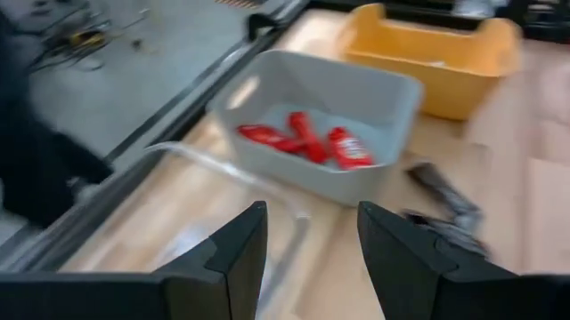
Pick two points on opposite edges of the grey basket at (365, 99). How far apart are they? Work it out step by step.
Actual size ≈ 15.4 cm
Edge pixels: (287, 182), (330, 60)
Size in the image = √((330 − 287)² + (182 − 60)²) = 129 px
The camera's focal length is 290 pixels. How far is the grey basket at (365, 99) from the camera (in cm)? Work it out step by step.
Depth = focal length × actual size ÷ size in the image = 290 × 15.4 ÷ 129 = 34.6 cm
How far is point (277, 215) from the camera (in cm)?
30.8
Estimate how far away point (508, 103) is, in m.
0.385
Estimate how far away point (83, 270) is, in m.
0.286
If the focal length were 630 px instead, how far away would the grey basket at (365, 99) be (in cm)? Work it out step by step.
Depth = focal length × actual size ÷ size in the image = 630 × 15.4 ÷ 129 = 75.2 cm
